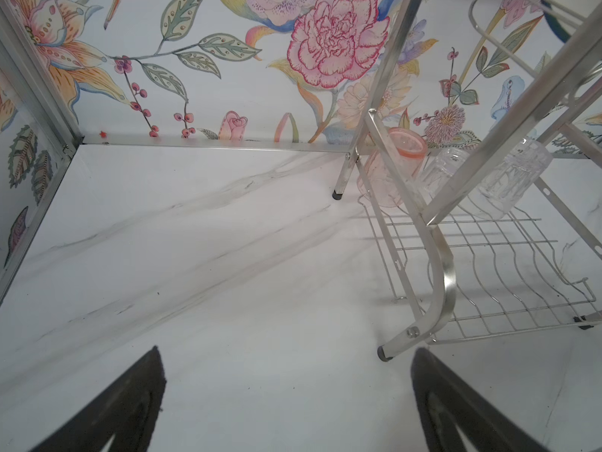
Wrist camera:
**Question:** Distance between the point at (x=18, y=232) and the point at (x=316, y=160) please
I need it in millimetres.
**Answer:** About 463 millimetres.

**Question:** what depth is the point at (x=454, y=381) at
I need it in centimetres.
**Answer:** About 7.9 centimetres.

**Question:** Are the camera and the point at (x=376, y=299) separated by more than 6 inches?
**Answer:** Yep.

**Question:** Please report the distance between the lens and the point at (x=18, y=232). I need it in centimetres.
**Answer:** About 33.6 centimetres.

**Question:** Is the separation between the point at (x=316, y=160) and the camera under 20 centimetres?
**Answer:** Nope.

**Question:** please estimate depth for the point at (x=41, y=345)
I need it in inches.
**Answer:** About 9.6 inches.

